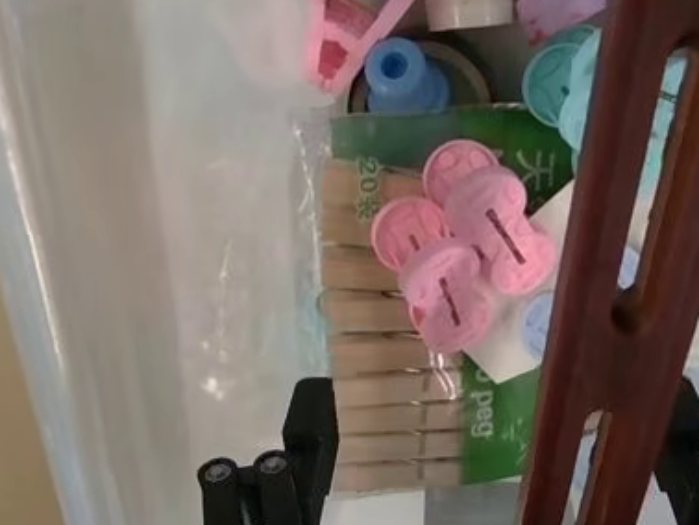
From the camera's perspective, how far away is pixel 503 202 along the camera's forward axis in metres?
0.236

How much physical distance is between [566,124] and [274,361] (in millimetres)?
166

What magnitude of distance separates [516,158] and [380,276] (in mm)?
66

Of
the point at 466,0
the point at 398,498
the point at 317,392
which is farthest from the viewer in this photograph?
the point at 398,498

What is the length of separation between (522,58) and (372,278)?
9.5 cm

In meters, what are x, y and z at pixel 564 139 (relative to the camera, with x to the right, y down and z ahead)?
(0.072, -0.041, 0.241)

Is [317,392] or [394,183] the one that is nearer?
[317,392]

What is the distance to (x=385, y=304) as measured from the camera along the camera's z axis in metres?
0.276

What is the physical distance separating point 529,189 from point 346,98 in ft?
0.235

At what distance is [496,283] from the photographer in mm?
252

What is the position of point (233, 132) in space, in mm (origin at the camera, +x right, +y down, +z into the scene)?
(-42, -48, 280)

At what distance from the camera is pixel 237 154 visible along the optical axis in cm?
28.4

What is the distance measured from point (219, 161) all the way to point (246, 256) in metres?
0.040

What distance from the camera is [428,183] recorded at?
0.249 meters

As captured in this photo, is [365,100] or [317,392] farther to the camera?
[365,100]

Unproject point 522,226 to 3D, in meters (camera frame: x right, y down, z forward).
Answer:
(0.059, -0.012, 0.242)

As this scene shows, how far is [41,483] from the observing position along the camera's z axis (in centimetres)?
41.3

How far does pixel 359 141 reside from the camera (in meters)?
0.258

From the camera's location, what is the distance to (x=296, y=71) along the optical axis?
26.4 centimetres

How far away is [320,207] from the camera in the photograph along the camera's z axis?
276mm

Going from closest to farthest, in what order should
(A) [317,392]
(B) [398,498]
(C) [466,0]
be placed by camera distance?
(A) [317,392] → (C) [466,0] → (B) [398,498]

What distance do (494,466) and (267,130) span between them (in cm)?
16.4
